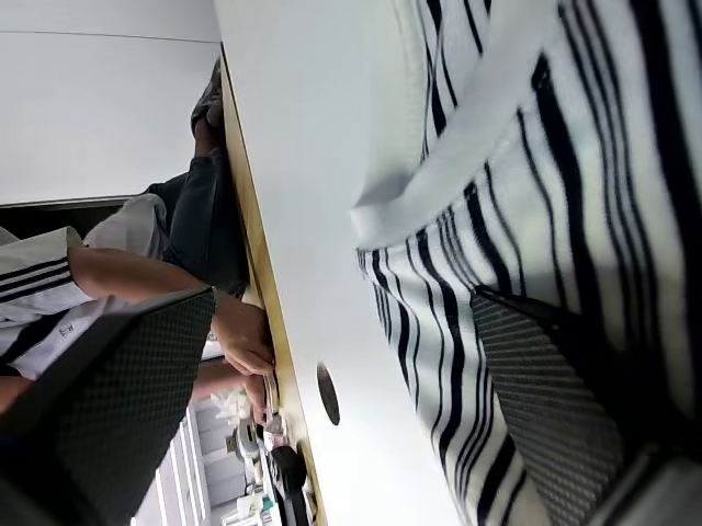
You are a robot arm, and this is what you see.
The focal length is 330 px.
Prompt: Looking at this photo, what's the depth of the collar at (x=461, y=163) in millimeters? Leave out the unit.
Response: 101

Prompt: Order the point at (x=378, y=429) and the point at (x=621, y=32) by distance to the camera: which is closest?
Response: point at (x=621, y=32)

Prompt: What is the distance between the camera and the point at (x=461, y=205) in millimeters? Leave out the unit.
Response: 104

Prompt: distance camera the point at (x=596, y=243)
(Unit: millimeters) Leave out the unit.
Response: 74

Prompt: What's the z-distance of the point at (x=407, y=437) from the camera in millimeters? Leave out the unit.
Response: 163

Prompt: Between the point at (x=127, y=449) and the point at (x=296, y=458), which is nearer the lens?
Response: point at (x=127, y=449)

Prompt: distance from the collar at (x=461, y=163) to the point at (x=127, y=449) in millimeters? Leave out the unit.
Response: 108

